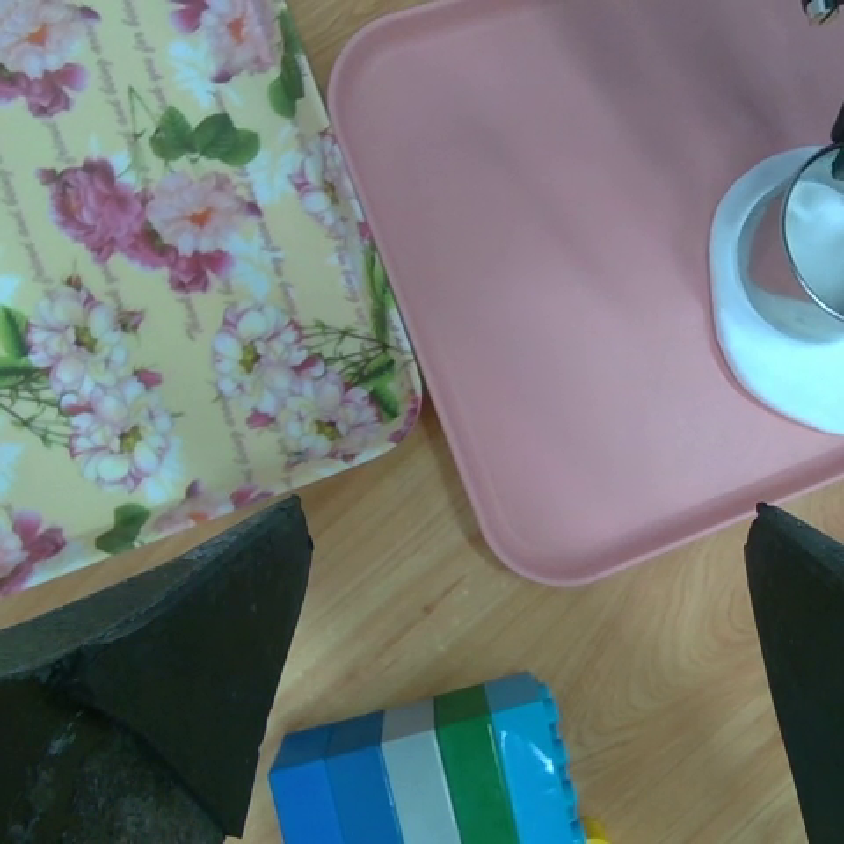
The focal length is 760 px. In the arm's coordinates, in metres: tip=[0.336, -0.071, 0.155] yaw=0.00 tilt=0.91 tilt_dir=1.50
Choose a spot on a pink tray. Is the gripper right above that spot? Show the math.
Pink tray: pixel (554, 127)
Going straight down, the gripper lands at: (488, 480)
Gap right in the image ≈ 0.023 m
Gap up in the image ≈ 0.137 m
Image right, in the arm's axes = (cos(yaw), sin(yaw)) = (cos(0.00), sin(0.00)) = (1.000, 0.000)
Image up, in the arm's axes = (-sin(yaw), cos(yaw)) = (0.000, 1.000)
Move = gap right × image right + gap up × image up = 0.023 × (1.000, 0.000) + 0.137 × (0.000, 1.000) = (0.023, 0.137) m
Target = tip + move = (0.336, -0.071) + (0.023, 0.137) = (0.359, 0.066) m
Length of the move = √(0.023² + 0.137²) = 0.139 m
Lined up (within 0.02 m)? 0.139 ≥ 0.02, so no
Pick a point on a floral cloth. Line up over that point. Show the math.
Floral cloth: pixel (94, 352)
Going straight down, the gripper lands at: (488, 480)
Gap right in the image ≈ -0.142 m
Gap up in the image ≈ 0.044 m
Image right, in the arm's axes = (cos(yaw), sin(yaw)) = (cos(0.00), sin(0.00)) = (1.000, 0.000)
Image up, in the arm's axes = (-sin(yaw), cos(yaw)) = (0.000, 1.000)
Move = gap right × image right + gap up × image up = -0.142 × (1.000, 0.000) + 0.044 × (0.000, 1.000) = (-0.142, 0.044) m
Target = tip + move = (0.336, -0.071) + (-0.142, 0.044) = (0.194, -0.027) m
Length of the move = √((-0.142)² + 0.044²) = 0.149 m
Already lined up (within 0.02 m)? 0.149 ≥ 0.02, so no
